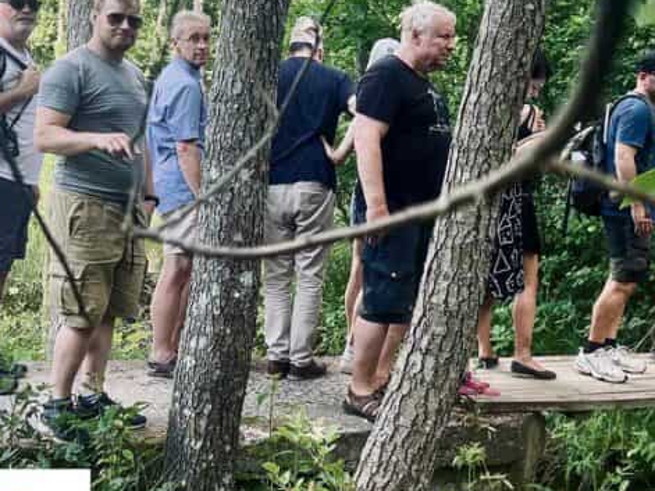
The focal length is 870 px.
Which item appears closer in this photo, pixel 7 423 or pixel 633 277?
pixel 7 423

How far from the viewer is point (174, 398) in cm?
347

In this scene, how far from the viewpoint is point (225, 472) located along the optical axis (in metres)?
3.49

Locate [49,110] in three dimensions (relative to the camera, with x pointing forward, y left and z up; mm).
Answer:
(3456, 1067, 526)

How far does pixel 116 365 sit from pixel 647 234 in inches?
118

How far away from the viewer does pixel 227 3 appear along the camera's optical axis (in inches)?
128

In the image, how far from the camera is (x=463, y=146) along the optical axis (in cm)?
286

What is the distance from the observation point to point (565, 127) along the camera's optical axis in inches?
11.4

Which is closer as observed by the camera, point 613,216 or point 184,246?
point 184,246

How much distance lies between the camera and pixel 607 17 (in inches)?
10.6

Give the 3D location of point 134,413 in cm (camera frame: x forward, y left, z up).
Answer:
(359, 76, -66)

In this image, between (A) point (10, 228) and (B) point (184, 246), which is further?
(A) point (10, 228)

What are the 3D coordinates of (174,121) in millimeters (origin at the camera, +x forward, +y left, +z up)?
(4115, 705, 581)

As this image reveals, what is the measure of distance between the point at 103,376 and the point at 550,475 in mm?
2693

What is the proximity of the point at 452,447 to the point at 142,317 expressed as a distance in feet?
18.0

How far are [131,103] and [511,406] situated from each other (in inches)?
87.7

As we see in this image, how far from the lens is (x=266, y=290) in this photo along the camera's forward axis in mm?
4571

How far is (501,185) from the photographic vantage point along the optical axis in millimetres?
364

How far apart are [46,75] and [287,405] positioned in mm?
1839

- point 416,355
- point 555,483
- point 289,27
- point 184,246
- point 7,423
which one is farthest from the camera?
point 289,27

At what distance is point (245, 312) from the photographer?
341 centimetres

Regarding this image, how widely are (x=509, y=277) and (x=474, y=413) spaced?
71 cm

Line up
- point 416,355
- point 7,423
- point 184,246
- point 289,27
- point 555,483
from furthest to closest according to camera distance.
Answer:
point 289,27
point 555,483
point 7,423
point 416,355
point 184,246
